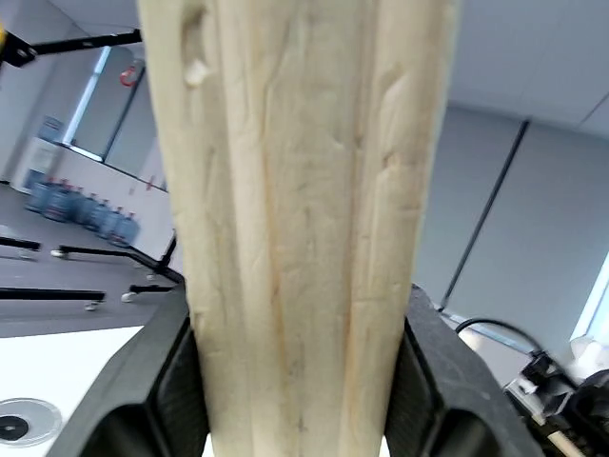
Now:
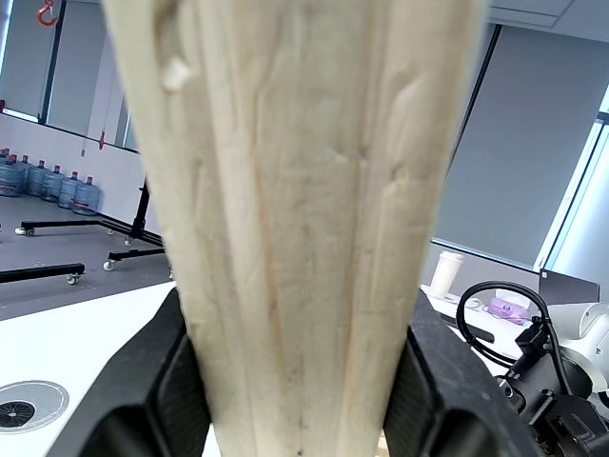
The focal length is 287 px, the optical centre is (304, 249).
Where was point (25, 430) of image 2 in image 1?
[18, 446]
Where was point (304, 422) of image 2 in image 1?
moved
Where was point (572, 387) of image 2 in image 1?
out of view
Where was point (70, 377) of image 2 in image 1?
[66, 402]
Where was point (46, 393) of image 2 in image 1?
[41, 413]
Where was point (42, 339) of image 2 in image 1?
[50, 360]
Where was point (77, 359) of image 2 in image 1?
[76, 385]
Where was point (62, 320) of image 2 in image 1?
[72, 345]
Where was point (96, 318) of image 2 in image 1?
[103, 348]
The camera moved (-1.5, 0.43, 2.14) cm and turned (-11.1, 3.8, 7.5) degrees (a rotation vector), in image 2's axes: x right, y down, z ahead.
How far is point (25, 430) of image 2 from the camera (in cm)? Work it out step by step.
In image 1: (18, 446)
Lens distortion: too large to triangulate
Depth ≈ 20.5 cm
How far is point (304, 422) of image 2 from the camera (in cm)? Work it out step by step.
In image 1: it moved, so can't triangulate
Depth ≈ 6.4 cm
